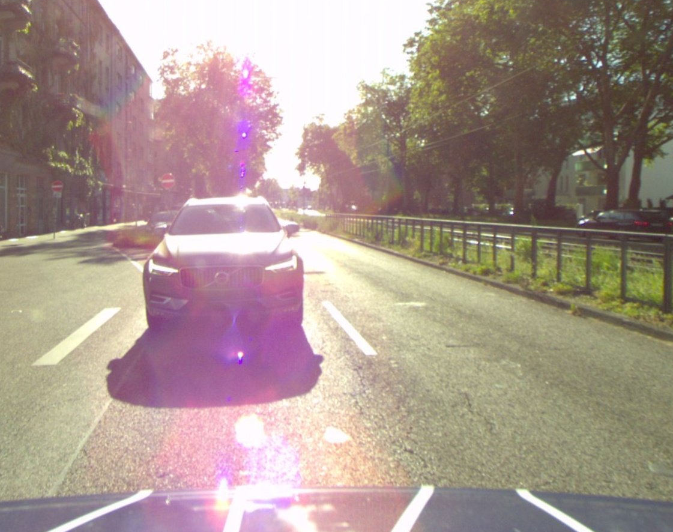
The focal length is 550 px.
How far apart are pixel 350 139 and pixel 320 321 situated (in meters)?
66.2

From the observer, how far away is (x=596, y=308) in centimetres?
811

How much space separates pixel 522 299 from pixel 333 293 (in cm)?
303

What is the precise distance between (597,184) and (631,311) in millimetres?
64775

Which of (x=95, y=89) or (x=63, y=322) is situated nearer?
(x=63, y=322)

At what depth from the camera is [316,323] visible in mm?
7614

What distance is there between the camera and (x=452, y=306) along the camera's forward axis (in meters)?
8.98

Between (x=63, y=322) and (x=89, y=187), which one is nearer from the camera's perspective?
(x=63, y=322)

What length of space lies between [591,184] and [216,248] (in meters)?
67.9

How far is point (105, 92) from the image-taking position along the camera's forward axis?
1683 inches

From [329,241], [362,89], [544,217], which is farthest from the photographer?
[362,89]

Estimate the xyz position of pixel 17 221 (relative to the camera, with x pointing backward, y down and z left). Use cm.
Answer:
(-2571, -222, 1650)

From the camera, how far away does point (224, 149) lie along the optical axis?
53932 mm

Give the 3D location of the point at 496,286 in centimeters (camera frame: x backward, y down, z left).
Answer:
(-1029, 31, -267)

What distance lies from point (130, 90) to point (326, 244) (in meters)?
40.6

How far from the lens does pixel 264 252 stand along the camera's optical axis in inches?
270

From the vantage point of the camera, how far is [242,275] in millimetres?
6050

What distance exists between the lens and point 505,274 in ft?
36.5

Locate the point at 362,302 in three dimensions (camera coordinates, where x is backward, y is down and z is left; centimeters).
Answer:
(-918, 58, -33)

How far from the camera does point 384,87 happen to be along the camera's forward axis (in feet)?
222

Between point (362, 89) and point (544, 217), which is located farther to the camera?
point (362, 89)

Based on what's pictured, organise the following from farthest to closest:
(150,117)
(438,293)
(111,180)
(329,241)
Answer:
(150,117) > (111,180) > (329,241) > (438,293)

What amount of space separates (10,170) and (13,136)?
5.62ft
